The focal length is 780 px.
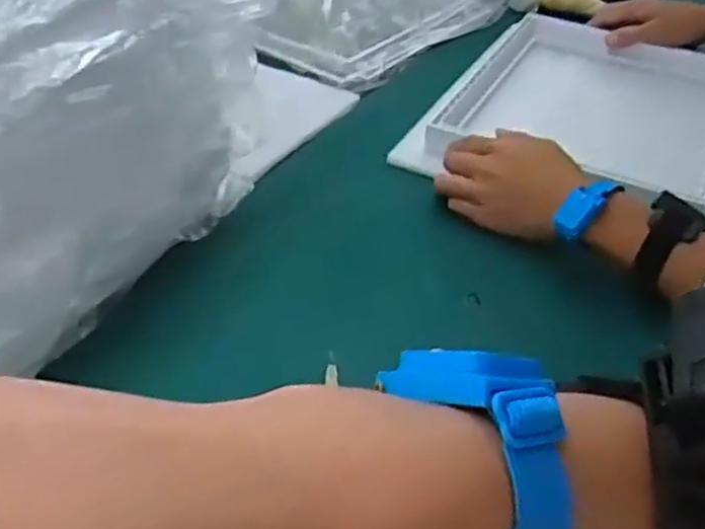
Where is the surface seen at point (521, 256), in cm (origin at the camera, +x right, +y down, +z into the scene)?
(13.3, -0.6, 60.7)

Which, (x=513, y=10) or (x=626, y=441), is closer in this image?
(x=626, y=441)

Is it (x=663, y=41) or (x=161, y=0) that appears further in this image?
(x=663, y=41)

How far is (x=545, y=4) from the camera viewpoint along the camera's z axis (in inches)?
39.57

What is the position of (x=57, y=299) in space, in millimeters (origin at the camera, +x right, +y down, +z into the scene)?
(-176, 21, 471)

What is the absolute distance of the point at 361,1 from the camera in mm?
950

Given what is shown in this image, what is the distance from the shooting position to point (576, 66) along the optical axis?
0.864 metres

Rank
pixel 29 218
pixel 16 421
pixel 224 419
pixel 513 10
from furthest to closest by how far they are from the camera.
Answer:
pixel 513 10 > pixel 29 218 > pixel 224 419 > pixel 16 421

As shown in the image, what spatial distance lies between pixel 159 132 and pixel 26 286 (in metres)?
0.138

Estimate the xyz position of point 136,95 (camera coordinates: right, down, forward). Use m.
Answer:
(-0.134, -0.105, 0.491)

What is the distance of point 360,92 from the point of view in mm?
826

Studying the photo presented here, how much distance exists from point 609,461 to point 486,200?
0.447 meters

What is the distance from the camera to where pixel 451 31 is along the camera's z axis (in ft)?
2.988

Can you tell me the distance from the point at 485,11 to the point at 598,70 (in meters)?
0.170

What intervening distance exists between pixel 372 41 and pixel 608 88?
0.869ft

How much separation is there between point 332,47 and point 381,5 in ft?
0.427

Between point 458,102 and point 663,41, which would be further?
point 663,41

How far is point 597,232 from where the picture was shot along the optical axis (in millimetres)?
584

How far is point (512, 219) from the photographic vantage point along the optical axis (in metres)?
0.616

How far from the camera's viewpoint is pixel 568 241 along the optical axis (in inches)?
23.42

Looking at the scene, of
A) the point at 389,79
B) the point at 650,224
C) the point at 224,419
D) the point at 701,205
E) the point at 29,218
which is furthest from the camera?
the point at 389,79

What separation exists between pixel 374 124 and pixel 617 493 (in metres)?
0.608

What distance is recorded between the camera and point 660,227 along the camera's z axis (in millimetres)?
555
